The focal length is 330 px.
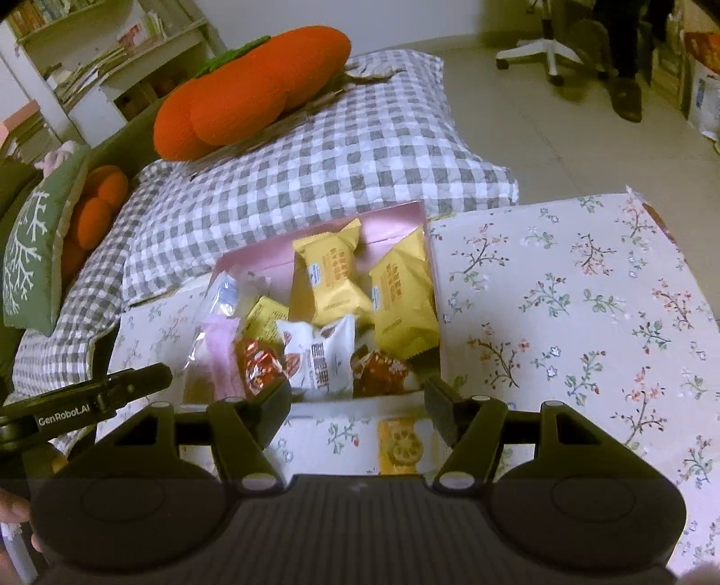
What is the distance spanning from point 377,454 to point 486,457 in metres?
0.202

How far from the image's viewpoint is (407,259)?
27.4 centimetres

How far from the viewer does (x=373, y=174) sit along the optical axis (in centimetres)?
35.2

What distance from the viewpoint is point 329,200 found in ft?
1.208

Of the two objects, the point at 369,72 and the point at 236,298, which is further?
the point at 369,72

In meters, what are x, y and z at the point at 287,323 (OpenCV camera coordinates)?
(-0.057, 0.015, 0.276)

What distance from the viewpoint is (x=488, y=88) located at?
1138 mm

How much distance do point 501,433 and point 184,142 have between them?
1.722ft

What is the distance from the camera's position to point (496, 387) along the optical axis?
244 millimetres

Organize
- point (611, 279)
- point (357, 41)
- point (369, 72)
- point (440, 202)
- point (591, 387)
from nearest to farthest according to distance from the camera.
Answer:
point (591, 387), point (611, 279), point (440, 202), point (369, 72), point (357, 41)

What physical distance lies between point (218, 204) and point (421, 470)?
39.5 centimetres

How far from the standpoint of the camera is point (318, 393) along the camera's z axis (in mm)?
253

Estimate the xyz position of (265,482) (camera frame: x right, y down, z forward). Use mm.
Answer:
(-17, 33, 55)

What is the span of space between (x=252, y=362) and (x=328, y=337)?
0.072m

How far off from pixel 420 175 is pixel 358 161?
7.3 cm

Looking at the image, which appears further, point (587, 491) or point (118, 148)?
point (118, 148)

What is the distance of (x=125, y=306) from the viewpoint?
0.455 m

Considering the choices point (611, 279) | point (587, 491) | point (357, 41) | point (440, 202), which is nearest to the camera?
point (587, 491)

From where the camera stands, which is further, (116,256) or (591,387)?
(116,256)

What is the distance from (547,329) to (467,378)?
0.083 meters

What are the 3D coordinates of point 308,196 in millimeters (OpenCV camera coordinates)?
(-55, -127, 372)

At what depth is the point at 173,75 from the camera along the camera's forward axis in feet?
4.670

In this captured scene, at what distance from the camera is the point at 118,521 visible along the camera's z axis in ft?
0.118
